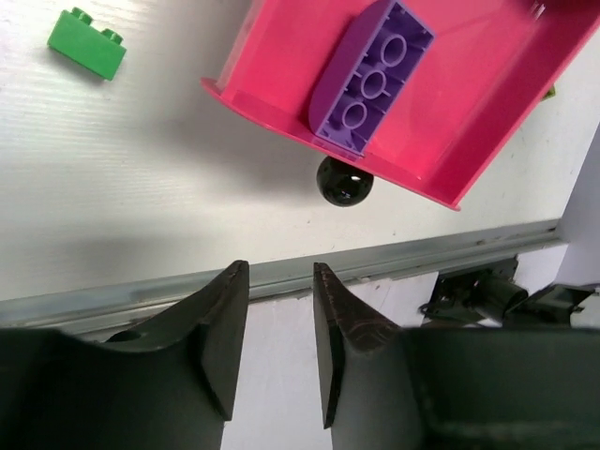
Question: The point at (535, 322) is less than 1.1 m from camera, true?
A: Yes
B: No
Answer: A: Yes

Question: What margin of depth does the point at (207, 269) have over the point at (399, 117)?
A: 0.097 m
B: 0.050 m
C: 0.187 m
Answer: A: 0.097 m

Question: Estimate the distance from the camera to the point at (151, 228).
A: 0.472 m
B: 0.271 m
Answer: B: 0.271 m

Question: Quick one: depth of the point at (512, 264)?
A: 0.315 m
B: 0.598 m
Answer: B: 0.598 m

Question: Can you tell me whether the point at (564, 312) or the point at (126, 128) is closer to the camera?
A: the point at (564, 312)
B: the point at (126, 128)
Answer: B: the point at (126, 128)

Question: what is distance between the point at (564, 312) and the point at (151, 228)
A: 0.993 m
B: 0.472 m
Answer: B: 0.472 m

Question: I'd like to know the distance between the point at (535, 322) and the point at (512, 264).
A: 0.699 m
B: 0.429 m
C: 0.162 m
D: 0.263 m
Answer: C: 0.162 m

